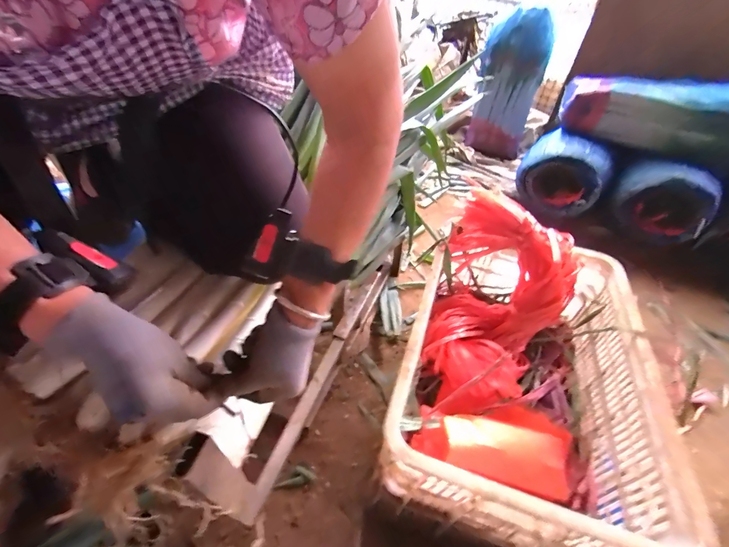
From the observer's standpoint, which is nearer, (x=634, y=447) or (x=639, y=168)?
(x=634, y=447)

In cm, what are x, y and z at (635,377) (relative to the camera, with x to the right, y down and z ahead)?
(40.5, 15.6, 49.1)

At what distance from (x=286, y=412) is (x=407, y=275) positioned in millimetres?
518

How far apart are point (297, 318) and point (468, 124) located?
5.303 ft

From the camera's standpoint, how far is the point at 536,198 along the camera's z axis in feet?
3.994

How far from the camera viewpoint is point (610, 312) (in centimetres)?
59.4

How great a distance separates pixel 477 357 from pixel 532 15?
1.619 m

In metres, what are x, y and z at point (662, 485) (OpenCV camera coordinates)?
(0.359, 0.256, 0.396)

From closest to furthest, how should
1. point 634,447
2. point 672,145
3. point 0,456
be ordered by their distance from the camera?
point 634,447 < point 0,456 < point 672,145

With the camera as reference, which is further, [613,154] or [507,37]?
[507,37]

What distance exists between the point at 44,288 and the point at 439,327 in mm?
533

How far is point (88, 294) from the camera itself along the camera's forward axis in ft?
0.950

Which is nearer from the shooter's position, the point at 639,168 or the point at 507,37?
the point at 639,168

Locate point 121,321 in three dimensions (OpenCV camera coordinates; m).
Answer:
(-0.206, 0.041, 0.292)

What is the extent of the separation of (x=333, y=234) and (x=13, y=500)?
0.682m

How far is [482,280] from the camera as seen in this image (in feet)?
2.589

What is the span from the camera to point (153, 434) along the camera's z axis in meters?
0.319

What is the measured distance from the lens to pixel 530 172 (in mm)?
1220

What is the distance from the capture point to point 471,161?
60.13 inches

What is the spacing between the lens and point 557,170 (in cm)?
116.2

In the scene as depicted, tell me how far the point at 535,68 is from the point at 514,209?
1.206m

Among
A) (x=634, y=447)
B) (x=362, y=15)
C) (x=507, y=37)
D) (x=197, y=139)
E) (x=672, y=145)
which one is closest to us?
(x=362, y=15)

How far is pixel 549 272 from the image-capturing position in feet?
2.056
